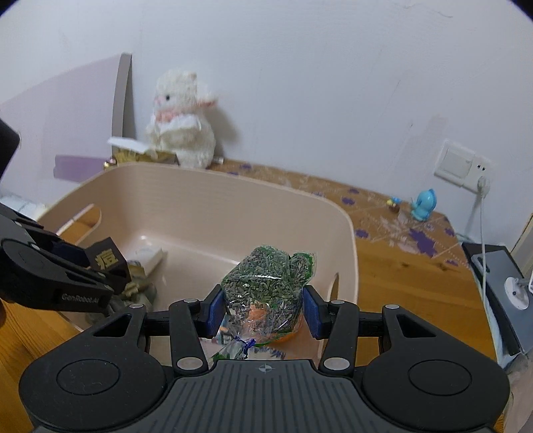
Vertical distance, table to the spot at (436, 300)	0.0cm
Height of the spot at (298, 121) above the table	11.9cm
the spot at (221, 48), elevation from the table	27.1cm
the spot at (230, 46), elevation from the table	27.6cm
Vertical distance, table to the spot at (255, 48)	27.2cm
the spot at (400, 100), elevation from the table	21.9cm
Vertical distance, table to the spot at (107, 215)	6.4cm
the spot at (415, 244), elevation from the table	0.0cm
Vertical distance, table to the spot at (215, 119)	9.7cm
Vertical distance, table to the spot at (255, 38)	29.7cm
